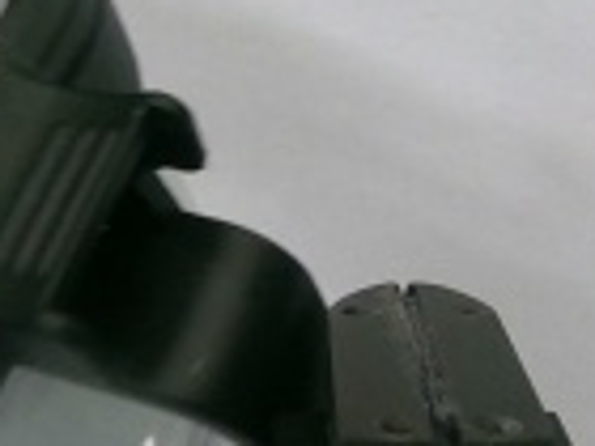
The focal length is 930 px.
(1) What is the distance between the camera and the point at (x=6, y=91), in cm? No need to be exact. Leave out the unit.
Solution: 9
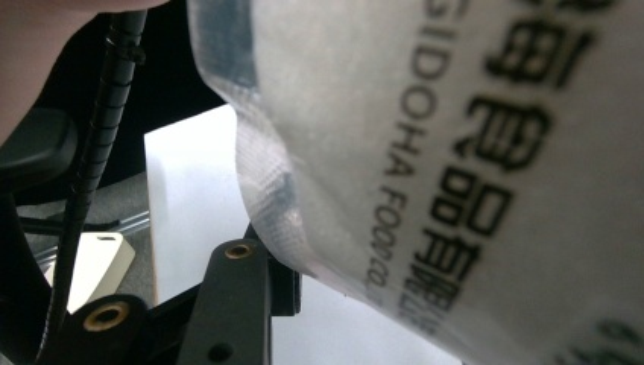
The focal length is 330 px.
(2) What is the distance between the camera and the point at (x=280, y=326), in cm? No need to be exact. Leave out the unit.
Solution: 20
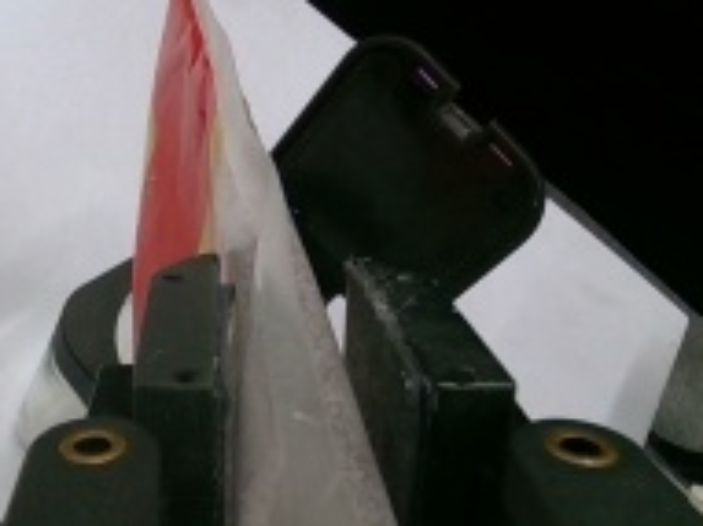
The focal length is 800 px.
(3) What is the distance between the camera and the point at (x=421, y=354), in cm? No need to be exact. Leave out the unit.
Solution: 9
